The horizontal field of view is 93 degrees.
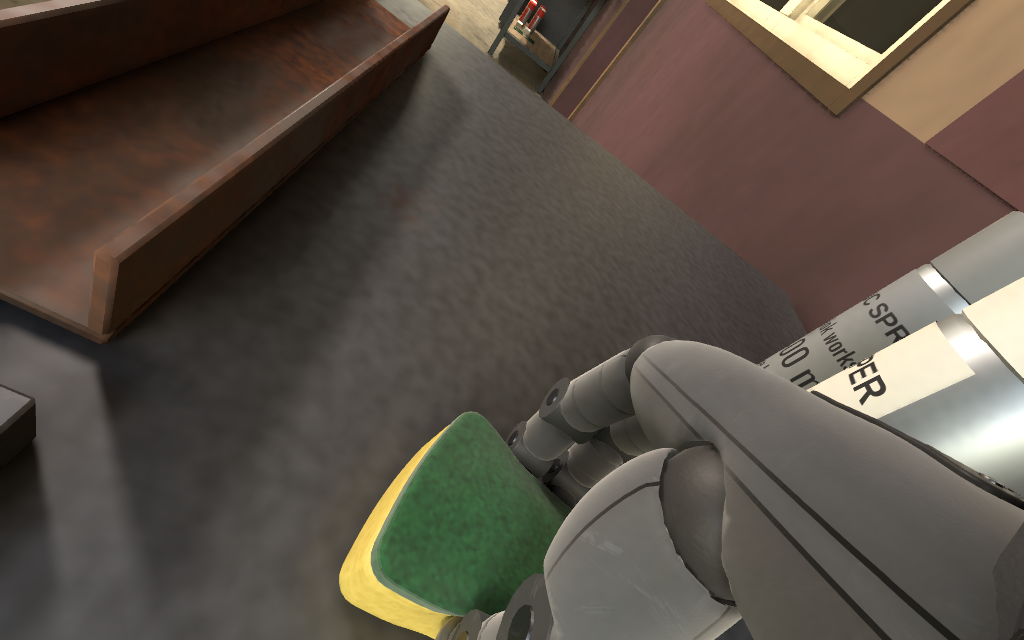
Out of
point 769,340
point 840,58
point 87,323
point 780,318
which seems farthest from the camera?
point 840,58

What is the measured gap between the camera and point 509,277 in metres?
0.301

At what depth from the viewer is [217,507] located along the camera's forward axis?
141 mm

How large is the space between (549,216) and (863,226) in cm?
53.3

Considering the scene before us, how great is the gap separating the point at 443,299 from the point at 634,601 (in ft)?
0.627

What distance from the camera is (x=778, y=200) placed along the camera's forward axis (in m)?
0.846

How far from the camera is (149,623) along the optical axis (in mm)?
118

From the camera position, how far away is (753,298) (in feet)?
1.906

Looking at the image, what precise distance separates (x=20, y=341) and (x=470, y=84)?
1.327 feet

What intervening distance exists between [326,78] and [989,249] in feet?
1.321

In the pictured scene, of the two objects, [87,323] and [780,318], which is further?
[780,318]

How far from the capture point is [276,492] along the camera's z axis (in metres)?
0.152

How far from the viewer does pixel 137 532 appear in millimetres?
127

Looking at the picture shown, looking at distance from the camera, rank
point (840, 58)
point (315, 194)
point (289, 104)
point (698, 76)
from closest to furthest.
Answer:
1. point (315, 194)
2. point (289, 104)
3. point (840, 58)
4. point (698, 76)

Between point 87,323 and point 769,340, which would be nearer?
point 87,323

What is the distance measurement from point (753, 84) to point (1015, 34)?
554 millimetres

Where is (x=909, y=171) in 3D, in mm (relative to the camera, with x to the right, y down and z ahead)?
(530, -198, 649)

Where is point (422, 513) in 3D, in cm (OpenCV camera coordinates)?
(-2.6, 5.6, 14.1)

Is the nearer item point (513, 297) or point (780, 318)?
point (513, 297)

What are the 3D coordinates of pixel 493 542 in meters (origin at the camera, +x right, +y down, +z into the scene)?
(-0.006, 0.068, 0.148)

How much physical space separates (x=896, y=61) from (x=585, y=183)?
666 millimetres

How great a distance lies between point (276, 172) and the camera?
21.3cm

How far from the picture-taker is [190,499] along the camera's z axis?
13.8 centimetres
